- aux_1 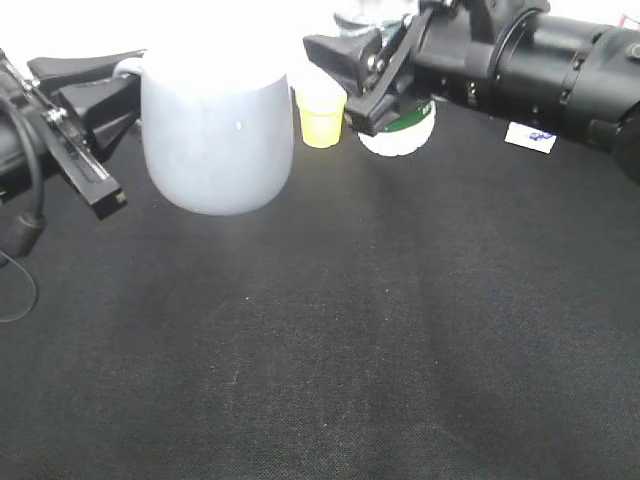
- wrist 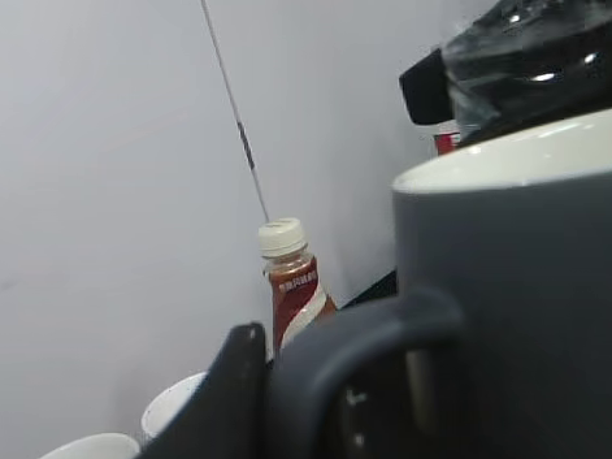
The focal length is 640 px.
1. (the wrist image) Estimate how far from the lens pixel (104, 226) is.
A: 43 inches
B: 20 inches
B
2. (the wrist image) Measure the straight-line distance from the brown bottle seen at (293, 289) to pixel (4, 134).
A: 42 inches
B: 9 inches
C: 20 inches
B
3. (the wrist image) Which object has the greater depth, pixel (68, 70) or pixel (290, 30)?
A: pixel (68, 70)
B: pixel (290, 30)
B
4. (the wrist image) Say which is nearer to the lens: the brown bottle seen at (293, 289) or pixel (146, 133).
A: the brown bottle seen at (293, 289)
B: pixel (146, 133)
A
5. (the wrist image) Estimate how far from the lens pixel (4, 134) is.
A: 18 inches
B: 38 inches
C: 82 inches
A
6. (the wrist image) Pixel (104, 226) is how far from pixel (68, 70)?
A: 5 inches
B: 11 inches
A
